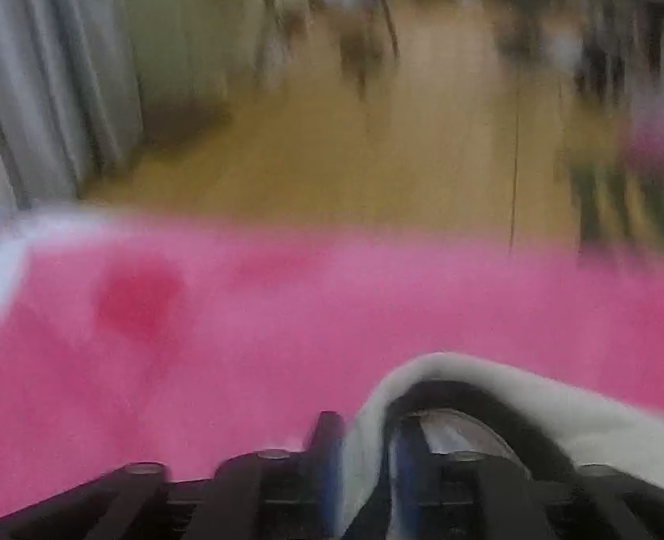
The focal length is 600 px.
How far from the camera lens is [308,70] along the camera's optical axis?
1.65m

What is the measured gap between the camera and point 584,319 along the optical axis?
23.7cm

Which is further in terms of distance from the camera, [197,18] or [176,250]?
[197,18]

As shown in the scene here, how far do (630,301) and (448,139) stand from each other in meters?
1.13

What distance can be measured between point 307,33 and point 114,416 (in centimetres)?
190.8

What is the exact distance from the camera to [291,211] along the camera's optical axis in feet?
3.67

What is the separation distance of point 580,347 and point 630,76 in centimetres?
144.6

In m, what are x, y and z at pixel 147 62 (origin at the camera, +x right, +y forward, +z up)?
(-0.452, 1.356, 0.505)

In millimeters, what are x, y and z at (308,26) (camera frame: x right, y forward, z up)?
(-91, 1969, 845)

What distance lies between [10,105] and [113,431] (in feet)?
3.30

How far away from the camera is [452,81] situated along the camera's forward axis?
5.209 feet

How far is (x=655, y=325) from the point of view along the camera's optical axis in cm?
23.0

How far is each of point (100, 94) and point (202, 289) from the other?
103.2cm

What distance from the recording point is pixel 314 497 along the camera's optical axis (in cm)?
9.0

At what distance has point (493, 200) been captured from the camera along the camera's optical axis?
1136 millimetres

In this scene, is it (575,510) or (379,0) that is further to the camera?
(379,0)

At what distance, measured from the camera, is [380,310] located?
0.812ft

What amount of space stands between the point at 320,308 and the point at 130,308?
0.09 meters

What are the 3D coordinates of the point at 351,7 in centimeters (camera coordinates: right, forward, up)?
(6.0, 208.7, 97.7)

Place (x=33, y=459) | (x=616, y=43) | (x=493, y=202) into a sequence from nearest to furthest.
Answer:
(x=33, y=459)
(x=493, y=202)
(x=616, y=43)

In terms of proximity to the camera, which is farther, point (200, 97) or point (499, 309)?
point (200, 97)

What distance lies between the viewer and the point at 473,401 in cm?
14.2

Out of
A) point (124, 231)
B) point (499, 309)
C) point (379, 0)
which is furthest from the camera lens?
point (379, 0)
